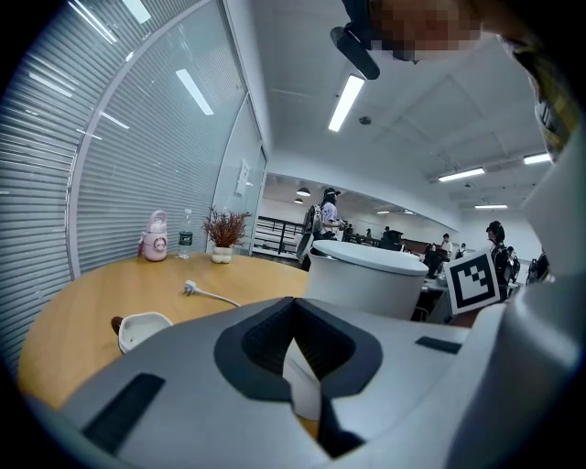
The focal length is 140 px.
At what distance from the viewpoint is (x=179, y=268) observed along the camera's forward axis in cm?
44.6

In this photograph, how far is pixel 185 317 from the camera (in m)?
0.242

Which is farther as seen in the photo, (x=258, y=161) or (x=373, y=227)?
(x=373, y=227)

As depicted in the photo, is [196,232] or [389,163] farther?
[389,163]

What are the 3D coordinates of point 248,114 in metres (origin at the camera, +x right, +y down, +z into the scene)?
(-0.554, -1.477, 1.374)

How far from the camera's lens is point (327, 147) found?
10.811 feet

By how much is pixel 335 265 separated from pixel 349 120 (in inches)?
151.03

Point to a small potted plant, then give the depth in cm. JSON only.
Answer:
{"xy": [223, 241], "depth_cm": 59.4}

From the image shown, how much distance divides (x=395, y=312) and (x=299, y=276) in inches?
24.65

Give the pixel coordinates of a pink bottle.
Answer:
[155, 237]

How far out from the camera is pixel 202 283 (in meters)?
0.405

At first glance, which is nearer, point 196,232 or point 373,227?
point 196,232

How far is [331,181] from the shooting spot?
339.3cm

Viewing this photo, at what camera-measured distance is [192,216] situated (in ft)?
3.059

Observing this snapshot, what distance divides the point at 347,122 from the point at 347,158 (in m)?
0.938

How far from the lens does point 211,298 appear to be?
34.5cm

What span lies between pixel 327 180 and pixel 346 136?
1400mm

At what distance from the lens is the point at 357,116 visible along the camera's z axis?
240.1 centimetres

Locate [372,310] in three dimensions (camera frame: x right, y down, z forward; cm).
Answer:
(6.4, 6.4, 9.4)
